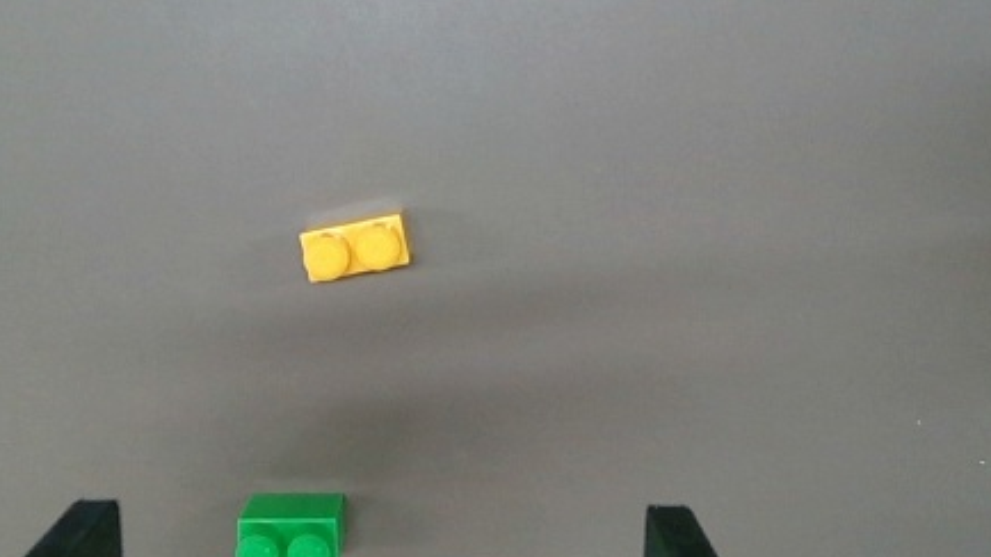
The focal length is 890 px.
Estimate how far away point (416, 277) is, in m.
0.579
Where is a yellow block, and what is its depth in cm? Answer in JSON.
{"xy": [361, 247], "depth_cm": 53.6}
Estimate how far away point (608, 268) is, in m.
0.579
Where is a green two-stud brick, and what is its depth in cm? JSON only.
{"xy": [295, 528], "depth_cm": 56.1}
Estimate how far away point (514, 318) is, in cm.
58.3
